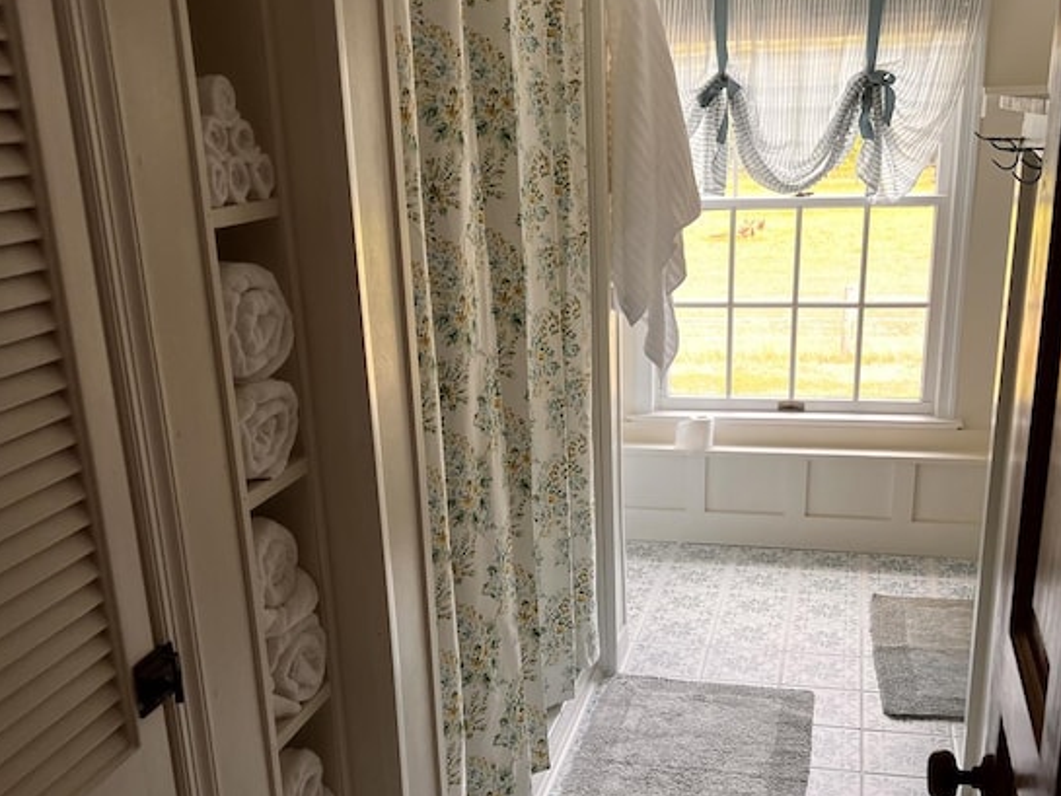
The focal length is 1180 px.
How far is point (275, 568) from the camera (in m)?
1.603
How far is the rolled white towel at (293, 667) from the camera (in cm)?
165.8
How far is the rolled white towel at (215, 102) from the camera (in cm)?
142.4
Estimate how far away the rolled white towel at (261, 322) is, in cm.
148.8
